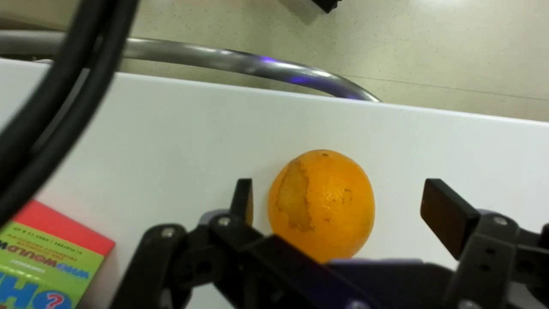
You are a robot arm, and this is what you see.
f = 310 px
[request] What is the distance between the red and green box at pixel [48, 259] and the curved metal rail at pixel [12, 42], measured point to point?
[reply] 23.9cm
